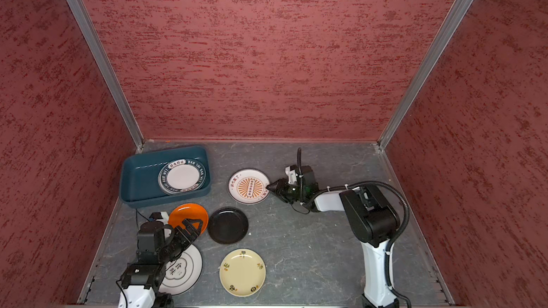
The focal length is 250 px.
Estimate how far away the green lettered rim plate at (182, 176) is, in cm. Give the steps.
Physical span ~ 19.7 cm
Edge pixels: (158, 176), (206, 176)
Span in pixels = 206 - 158 = 48 px
Distance from the camera = focal length * physical span / span in pixels = 250 * 19.7 / 48 = 102.6 cm
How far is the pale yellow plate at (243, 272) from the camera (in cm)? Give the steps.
Physical span ~ 15.4 cm
Edge pixels: (243, 248), (243, 297)
Span in pixels = 297 - 248 = 49 px
Distance from the camera = focal length * physical span / span in pixels = 250 * 15.4 / 49 = 78.6 cm
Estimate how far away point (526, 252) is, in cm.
62.4
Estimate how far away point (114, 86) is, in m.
1.021
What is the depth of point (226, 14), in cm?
83.1
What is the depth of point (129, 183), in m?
1.065
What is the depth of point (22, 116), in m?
0.633
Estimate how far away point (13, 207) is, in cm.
60.2
